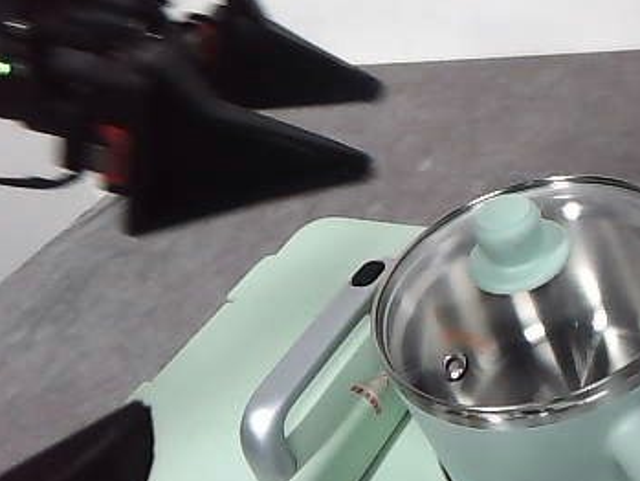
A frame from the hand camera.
how much to move the arm left or right and up or down so it lines up with the steamer @ (571, 432)
right: 0.054 m, then down: 0.127 m
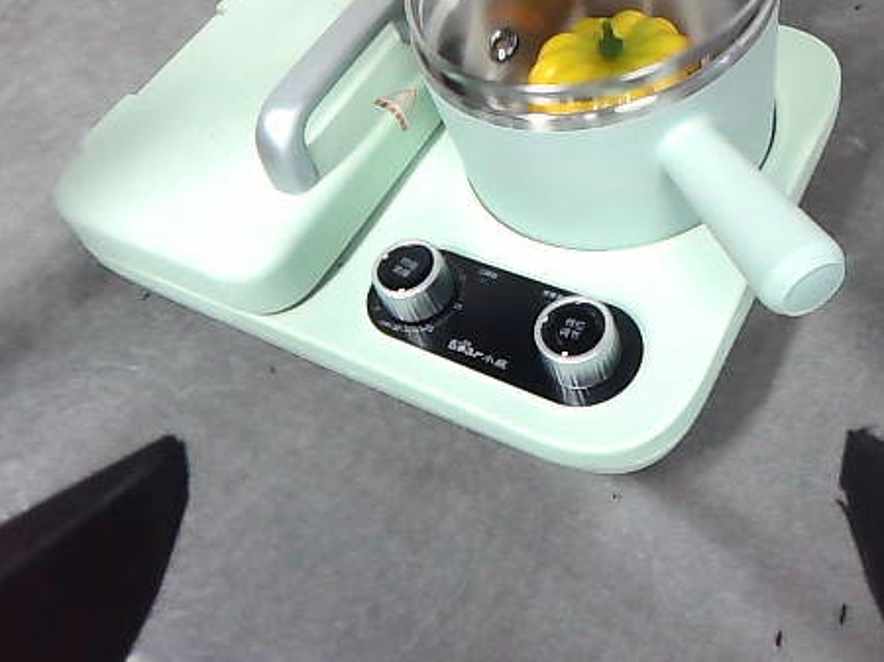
how much to move the arm left or right and up or down so it lines up with the pumpkin @ (609, 50)
right: 0.043 m, then up: 0.013 m
